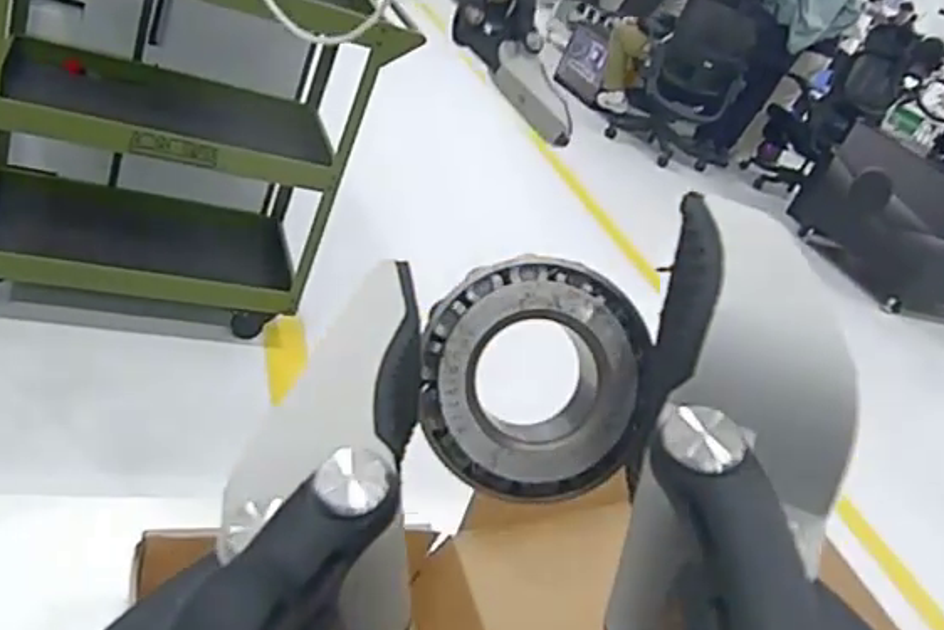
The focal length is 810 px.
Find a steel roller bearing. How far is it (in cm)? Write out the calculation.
Location: (529, 462)
Edges: (536, 259), (536, 499)
Size in the image = 499 - 259 = 240 px
True size ≈ 3.6 cm
Depth = focal length × true size / size in the image = 810 × 3.6 / 240 = 12.2 cm
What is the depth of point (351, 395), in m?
0.101
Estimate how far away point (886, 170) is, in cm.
347.9
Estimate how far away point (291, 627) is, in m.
0.077
